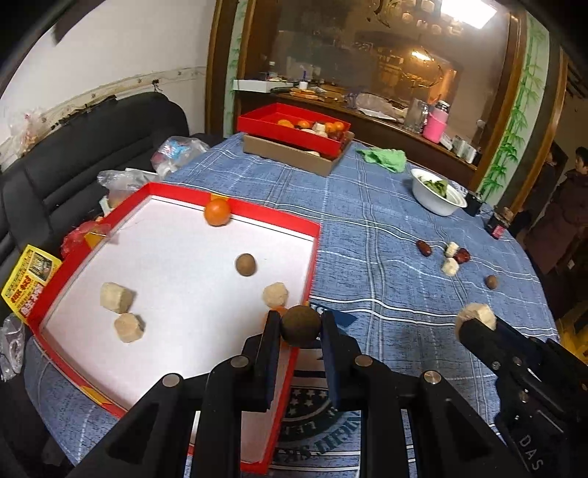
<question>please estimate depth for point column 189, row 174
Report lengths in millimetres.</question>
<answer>I'd say 356 millimetres.</answer>
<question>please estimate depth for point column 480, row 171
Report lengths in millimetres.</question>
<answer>I'd say 660 millimetres.</answer>
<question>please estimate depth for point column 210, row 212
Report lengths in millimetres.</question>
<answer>I'd say 256 millimetres.</answer>
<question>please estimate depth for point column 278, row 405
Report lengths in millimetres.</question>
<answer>I'd say 137 millimetres.</answer>
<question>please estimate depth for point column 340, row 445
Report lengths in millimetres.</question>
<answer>I'd say 135 millimetres.</answer>
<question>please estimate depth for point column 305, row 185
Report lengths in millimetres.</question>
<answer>I'd say 395 millimetres.</answer>
